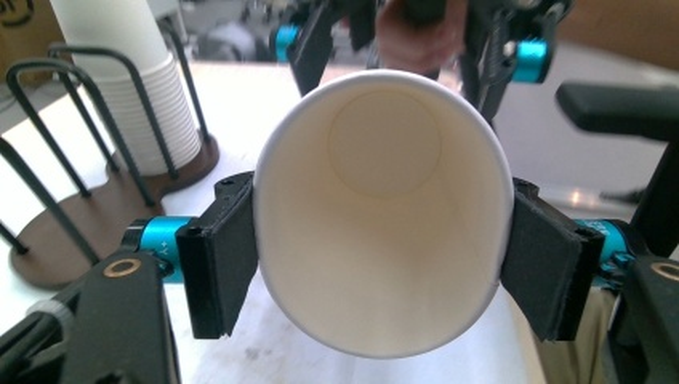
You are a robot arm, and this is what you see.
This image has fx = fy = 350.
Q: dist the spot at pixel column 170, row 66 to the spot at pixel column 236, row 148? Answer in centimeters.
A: 10.8 cm.
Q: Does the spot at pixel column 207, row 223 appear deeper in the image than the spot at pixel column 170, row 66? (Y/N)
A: N.
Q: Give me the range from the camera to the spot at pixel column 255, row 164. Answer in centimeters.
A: 36.1 cm.
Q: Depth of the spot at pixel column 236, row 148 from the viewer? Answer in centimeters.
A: 38.2 cm.
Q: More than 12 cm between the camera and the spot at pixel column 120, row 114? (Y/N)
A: Y.
